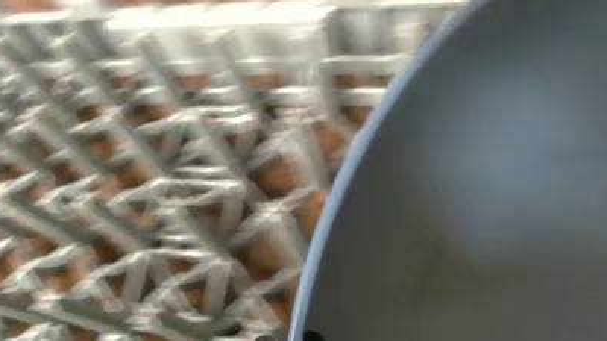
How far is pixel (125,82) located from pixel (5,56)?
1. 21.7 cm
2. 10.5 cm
2.

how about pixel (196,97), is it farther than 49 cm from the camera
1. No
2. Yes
1.

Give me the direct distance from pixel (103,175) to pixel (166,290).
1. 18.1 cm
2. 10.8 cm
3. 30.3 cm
2.

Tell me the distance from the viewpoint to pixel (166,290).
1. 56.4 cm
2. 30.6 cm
2.

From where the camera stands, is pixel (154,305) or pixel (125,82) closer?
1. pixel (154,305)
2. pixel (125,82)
1.

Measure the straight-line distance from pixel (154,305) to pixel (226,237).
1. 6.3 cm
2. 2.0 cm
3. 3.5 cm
1.

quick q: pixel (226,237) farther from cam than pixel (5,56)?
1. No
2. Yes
1.

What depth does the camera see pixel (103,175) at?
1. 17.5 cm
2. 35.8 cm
2.

